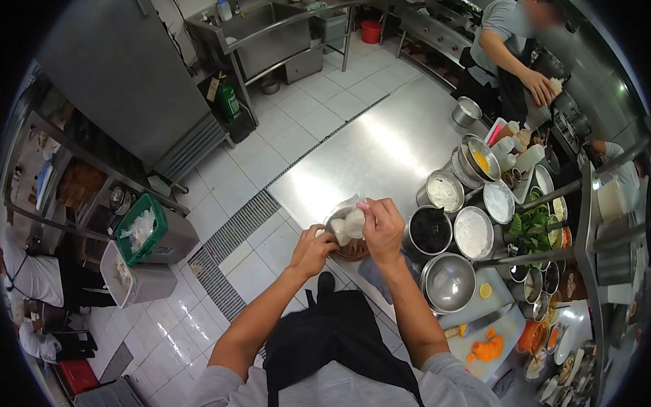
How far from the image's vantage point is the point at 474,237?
0.568 metres

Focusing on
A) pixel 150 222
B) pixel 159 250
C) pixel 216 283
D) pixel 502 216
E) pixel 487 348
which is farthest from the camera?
pixel 216 283

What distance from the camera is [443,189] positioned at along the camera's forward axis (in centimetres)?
59.1

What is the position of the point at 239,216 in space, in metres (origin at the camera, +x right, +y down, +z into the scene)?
(-0.644, 0.088, 1.549)

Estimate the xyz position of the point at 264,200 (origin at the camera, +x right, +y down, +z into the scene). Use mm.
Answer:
(-457, -25, 1607)

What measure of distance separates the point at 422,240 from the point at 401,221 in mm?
242

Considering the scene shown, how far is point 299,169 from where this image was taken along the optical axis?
69.6 cm

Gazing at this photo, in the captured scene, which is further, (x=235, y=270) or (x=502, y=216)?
(x=235, y=270)

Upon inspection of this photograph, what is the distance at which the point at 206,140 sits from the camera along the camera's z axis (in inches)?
53.32

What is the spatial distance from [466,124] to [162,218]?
1.612 m

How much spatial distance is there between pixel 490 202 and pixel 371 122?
51.9 cm

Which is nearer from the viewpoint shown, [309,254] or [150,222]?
[309,254]

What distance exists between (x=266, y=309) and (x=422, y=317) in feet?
1.008

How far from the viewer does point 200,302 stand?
133.3 cm

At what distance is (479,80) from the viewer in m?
0.871

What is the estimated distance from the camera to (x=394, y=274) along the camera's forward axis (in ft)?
1.246

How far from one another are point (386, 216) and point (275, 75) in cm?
193.7

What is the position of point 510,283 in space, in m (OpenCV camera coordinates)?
(0.684, 0.282, 0.552)

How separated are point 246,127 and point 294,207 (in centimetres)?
136.1

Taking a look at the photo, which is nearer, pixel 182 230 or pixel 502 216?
pixel 502 216

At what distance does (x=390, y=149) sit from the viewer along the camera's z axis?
2.387 ft

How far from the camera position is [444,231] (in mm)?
576

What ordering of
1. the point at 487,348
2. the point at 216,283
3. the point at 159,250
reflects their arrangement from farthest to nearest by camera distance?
the point at 216,283
the point at 159,250
the point at 487,348
